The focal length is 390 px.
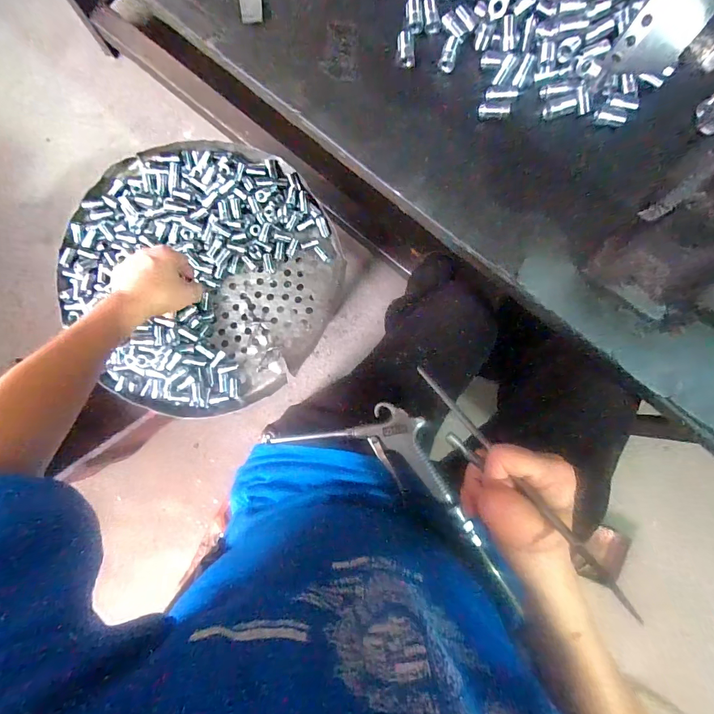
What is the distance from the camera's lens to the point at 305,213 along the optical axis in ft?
1.860

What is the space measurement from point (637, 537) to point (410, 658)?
4.171 ft

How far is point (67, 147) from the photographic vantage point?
3.302 feet

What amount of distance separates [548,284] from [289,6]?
1.220ft

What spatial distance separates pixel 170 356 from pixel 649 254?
0.549 m

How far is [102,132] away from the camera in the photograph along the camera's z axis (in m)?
1.010

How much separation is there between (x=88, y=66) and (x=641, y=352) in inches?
54.63

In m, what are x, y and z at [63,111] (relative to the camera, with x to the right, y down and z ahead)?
(-0.755, -0.632, 1.007)

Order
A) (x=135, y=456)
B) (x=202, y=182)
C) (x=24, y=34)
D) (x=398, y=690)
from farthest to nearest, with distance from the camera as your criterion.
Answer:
(x=24, y=34) → (x=135, y=456) → (x=202, y=182) → (x=398, y=690)

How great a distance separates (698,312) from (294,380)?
0.754 metres

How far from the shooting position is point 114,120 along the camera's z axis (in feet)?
3.329

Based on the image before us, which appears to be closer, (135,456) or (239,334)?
(239,334)

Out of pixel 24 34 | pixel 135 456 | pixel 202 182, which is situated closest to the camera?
pixel 202 182

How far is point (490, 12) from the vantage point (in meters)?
0.356

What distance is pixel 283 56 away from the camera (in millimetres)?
393

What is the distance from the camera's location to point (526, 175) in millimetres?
380

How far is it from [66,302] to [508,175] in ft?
1.909

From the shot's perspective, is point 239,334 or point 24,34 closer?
point 239,334

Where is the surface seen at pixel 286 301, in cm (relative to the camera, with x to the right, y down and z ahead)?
(-10.3, -8.0, 56.8)

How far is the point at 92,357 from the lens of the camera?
36.1 centimetres

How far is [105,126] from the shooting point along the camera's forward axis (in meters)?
1.011

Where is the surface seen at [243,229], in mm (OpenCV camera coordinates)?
(-162, -181, 558)

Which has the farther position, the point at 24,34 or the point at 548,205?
the point at 24,34
